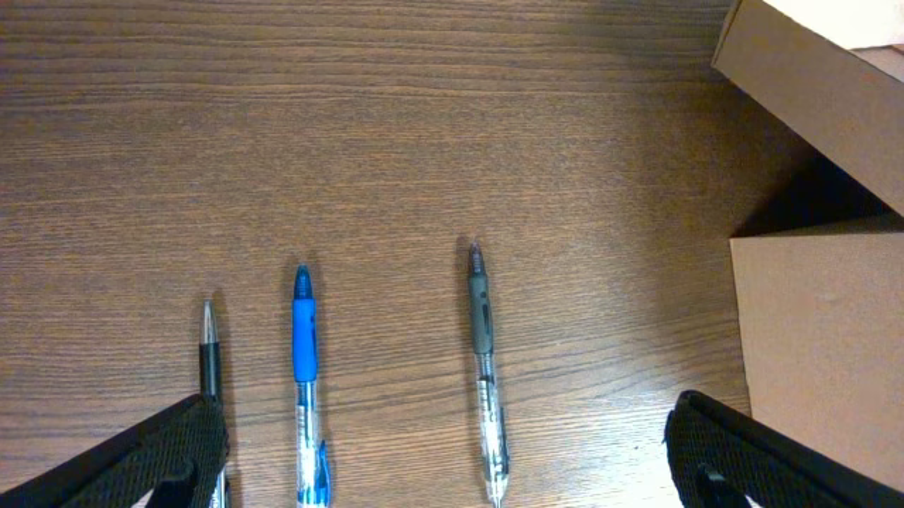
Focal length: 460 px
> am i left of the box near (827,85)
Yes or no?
Yes
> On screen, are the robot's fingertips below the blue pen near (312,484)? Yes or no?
No
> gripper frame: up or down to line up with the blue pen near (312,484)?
down
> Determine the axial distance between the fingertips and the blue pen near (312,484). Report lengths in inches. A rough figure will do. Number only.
3
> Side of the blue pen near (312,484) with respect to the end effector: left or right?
left
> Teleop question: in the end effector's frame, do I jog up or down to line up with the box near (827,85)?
up
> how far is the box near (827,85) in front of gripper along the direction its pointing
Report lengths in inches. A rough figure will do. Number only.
5
